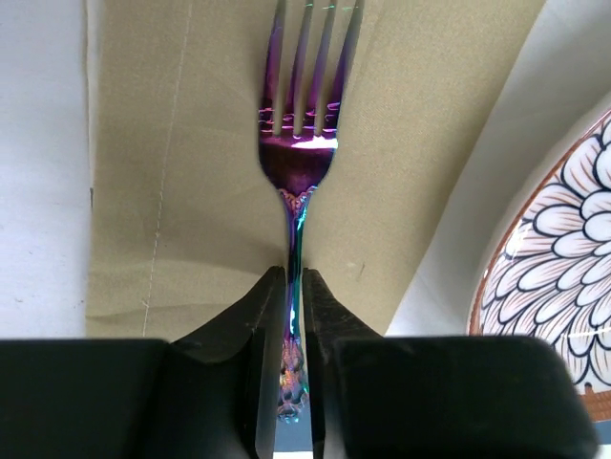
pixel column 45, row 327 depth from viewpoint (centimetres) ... 15.6
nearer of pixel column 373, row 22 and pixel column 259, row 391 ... pixel column 259, row 391
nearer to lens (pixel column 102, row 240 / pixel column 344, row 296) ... pixel column 102, row 240
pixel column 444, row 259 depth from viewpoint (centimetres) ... 16.3
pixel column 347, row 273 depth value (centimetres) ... 15.9
